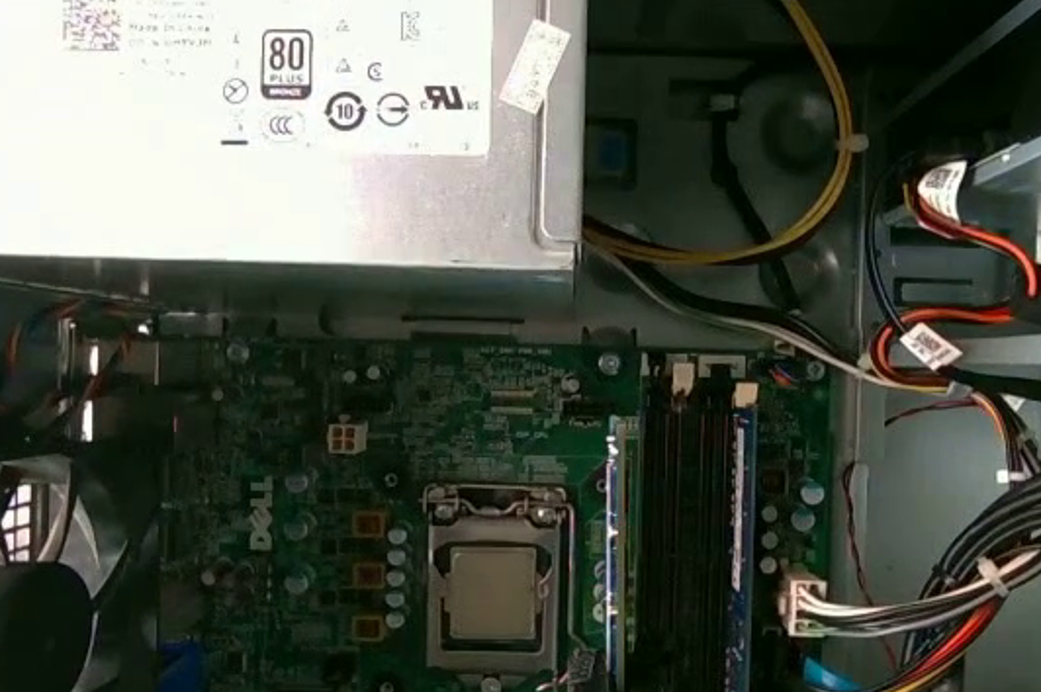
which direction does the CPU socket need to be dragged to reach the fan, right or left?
left
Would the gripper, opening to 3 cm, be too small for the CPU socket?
yes
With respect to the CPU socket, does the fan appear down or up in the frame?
down
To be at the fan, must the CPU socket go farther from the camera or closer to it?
closer
